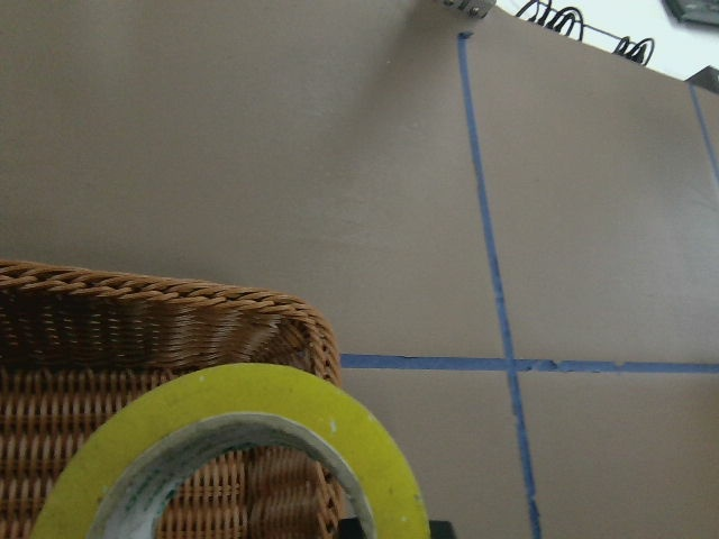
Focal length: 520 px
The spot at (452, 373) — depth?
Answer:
41 cm
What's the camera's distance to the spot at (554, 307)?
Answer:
48 cm
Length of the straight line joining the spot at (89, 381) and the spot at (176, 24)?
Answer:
27 cm
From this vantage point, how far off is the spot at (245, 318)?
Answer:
30 cm
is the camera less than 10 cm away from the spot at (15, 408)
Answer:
no
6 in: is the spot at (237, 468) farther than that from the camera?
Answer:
yes
